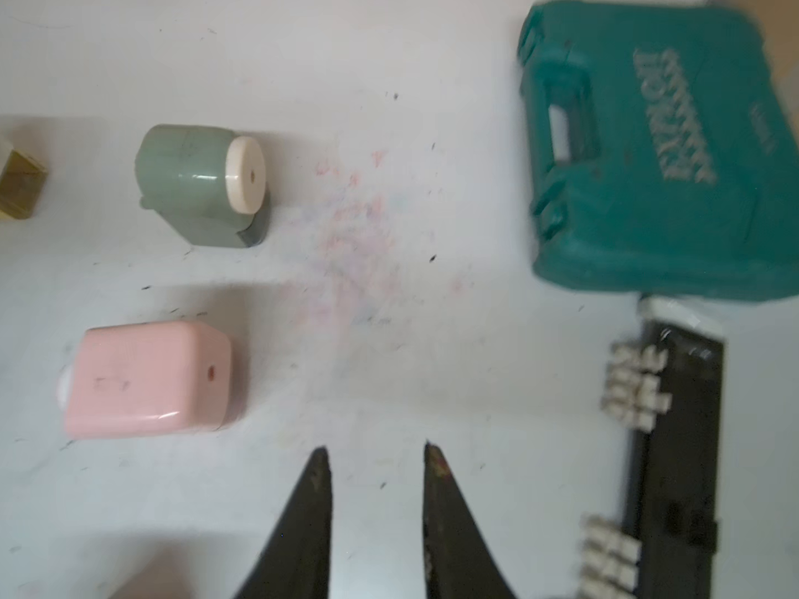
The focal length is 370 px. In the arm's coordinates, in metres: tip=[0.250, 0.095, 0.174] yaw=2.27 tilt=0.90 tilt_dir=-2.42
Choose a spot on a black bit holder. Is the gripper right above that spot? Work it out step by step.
Black bit holder: at (669, 453)
Where the gripper would land: (381, 458)
Gap right in the picture ≈ 0.176 m
Gap up in the picture ≈ 0.004 m
Picture right, in the arm's axes = (cos(yaw), sin(yaw)) = (cos(2.27), sin(2.27)) = (-0.644, 0.765)
Picture up, in the arm's axes = (-sin(yaw), cos(yaw)) = (-0.765, -0.644)
Move = gap right × picture right + gap up × picture up = 0.176 × (-0.644, 0.765) + 0.004 × (-0.765, -0.644) = (-0.116, 0.132) m
Target = tip + move = (0.250, 0.095) + (-0.116, 0.132) = (0.134, 0.227) m
Distance to move = √((-0.116)² + 0.132²) = 0.176 m
Lined up (within 0.02 m)? 0.176 ≥ 0.02, so no
